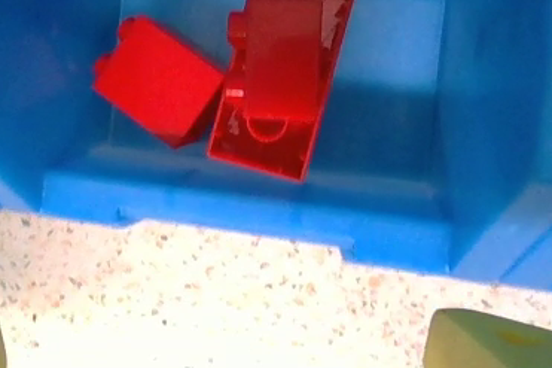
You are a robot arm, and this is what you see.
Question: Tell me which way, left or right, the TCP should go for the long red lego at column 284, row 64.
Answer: Right for the long red lego at column 284, row 64.

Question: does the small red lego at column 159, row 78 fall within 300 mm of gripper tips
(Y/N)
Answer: Y.

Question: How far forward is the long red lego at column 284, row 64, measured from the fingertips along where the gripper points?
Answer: Around 8.9 cm to go.

